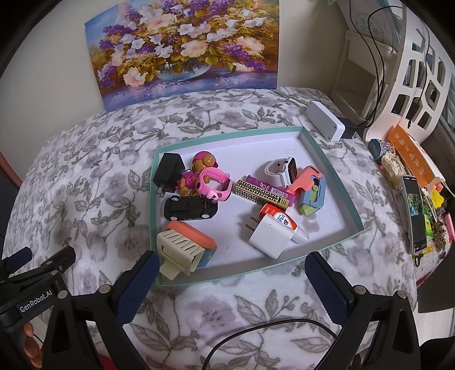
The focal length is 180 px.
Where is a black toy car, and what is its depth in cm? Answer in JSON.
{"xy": [185, 208], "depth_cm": 22.5}
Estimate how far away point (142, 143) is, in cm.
33.1
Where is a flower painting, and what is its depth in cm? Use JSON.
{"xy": [233, 51], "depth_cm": 35.6}
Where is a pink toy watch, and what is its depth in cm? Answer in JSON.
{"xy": [215, 174], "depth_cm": 25.5}
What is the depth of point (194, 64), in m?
0.380
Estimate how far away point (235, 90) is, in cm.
44.3
